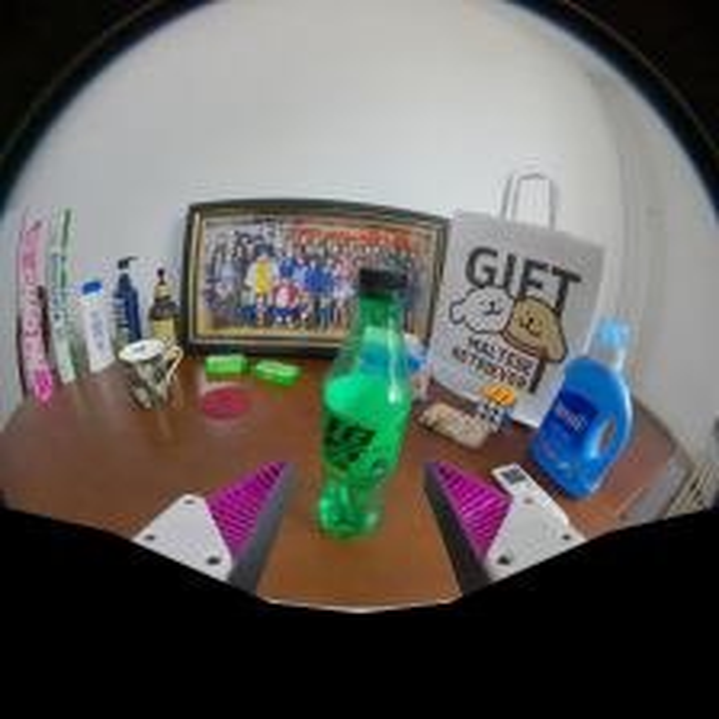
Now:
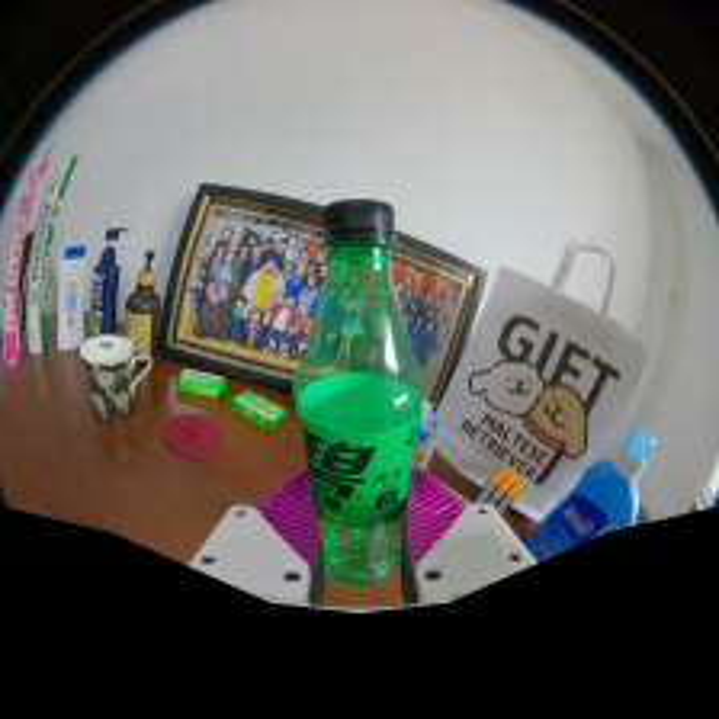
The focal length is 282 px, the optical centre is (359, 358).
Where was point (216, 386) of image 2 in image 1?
[238, 363]
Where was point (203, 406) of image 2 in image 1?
[230, 379]
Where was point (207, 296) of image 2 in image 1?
[216, 294]
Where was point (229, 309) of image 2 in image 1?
[237, 300]
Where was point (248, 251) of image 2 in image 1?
[243, 249]
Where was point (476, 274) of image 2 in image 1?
[442, 223]
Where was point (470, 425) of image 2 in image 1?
[459, 351]
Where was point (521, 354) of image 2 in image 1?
[488, 279]
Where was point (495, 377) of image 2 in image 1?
[470, 304]
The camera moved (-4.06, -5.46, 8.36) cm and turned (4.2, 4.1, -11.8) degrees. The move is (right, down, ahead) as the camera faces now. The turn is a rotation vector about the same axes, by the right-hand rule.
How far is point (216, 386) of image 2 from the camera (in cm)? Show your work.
In image 1: (238, 363)
Lens distortion: too large to triangulate
Estimated depth: about 42.4 cm
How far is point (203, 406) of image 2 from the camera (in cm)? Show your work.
In image 1: (230, 379)
Lens distortion: too large to triangulate
Estimated depth: about 39.3 cm
